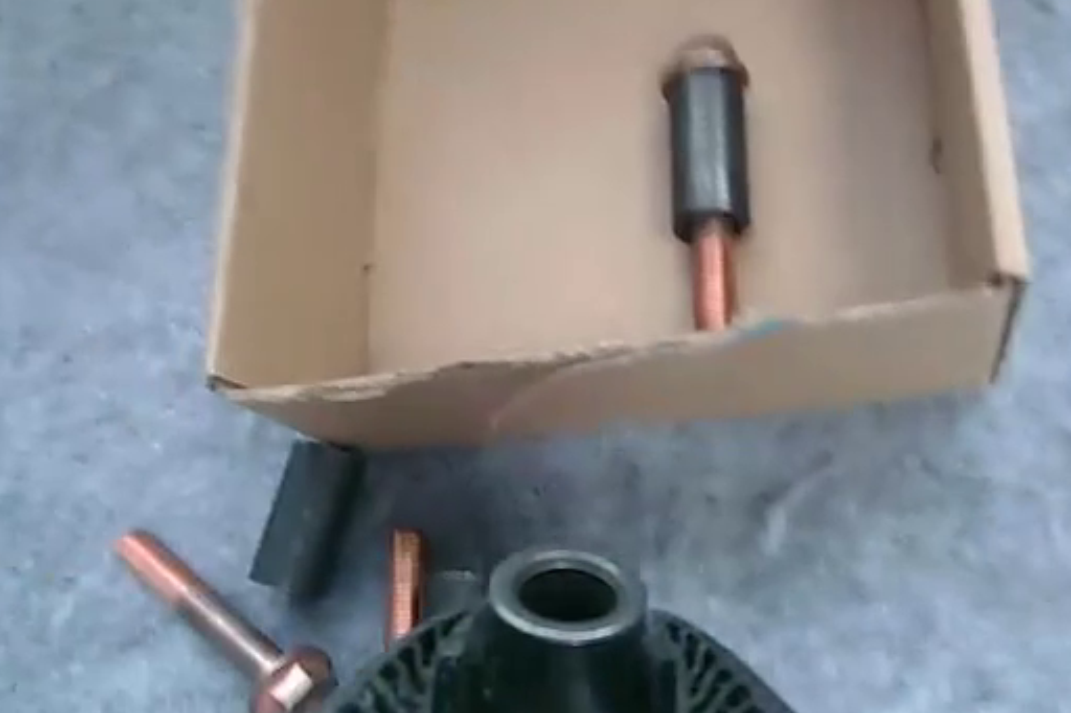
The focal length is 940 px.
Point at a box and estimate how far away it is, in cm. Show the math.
Location: (611, 381)
Edges: (222, 198), (1017, 198)
Span in the image = 1017 - 222 = 795 px
Physical span: about 15.3 cm
Depth = focal length * physical span / span in the image = 940 * 15.3 / 795 = 18.1 cm
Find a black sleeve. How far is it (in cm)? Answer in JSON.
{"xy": [555, 703], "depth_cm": 10.3}
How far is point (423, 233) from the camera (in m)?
0.242
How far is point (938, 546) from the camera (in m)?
0.188
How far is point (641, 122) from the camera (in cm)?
23.4
